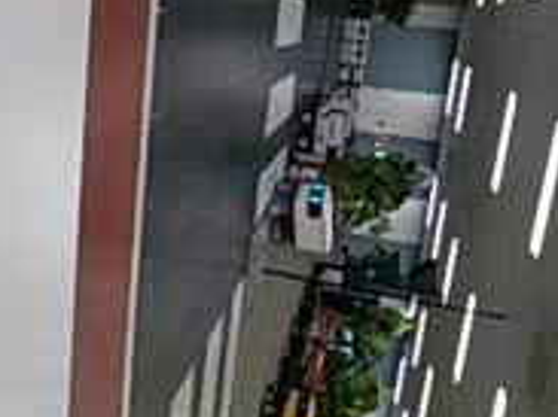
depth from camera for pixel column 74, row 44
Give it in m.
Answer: Roughly 0.528 m.
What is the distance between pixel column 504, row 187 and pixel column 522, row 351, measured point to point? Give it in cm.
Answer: About 250.8 cm apart.
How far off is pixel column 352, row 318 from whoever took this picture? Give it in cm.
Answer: Approximately 1433.7 cm.
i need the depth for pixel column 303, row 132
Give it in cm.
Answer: That's 986.8 cm.
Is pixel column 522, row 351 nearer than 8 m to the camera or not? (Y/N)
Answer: Y
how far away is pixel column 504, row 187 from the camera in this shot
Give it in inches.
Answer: The depth is 331.3 in.
